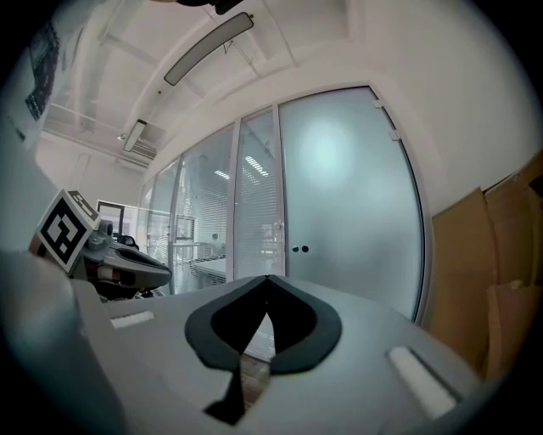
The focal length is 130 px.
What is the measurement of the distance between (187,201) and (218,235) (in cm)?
65.5

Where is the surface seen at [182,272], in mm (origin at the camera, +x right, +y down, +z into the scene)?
(-1002, 681, 1233)

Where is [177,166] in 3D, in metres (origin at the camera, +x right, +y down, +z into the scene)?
(-1.371, -0.697, 1.605)

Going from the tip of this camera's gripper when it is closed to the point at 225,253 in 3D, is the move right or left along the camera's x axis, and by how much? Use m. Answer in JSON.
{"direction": "left", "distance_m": 0.356}

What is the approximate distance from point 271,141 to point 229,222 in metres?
0.73

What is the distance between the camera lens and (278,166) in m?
0.89

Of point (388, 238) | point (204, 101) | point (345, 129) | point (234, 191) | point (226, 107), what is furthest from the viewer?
point (204, 101)

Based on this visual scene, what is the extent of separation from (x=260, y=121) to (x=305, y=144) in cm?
53.3

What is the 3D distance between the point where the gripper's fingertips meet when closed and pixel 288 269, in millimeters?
746

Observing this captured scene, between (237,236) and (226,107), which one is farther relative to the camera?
(226,107)

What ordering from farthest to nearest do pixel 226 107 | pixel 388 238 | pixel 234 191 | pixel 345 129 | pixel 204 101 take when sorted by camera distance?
pixel 204 101 > pixel 226 107 > pixel 234 191 > pixel 345 129 > pixel 388 238

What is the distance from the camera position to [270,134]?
3.182 feet

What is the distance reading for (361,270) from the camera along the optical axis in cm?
59.4

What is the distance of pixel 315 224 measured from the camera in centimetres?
74.8

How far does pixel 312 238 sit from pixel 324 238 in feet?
0.23

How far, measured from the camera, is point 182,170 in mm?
1504

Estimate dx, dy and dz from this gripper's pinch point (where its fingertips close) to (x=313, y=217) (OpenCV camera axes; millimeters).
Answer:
(272, -29, 652)

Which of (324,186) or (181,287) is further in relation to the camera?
(181,287)

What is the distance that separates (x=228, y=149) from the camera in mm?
1143

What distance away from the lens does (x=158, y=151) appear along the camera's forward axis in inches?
93.08

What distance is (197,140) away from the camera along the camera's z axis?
4.808 ft

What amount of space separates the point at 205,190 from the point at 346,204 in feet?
3.99

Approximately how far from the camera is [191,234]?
1213mm

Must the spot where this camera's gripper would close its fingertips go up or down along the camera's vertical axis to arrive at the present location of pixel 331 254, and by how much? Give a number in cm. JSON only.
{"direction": "down", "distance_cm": 18.6}

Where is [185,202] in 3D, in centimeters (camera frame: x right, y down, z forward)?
(-98.9, -12.2, 134.0)

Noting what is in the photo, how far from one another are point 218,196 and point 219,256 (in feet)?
1.70

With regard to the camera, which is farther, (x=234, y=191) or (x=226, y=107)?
(x=226, y=107)
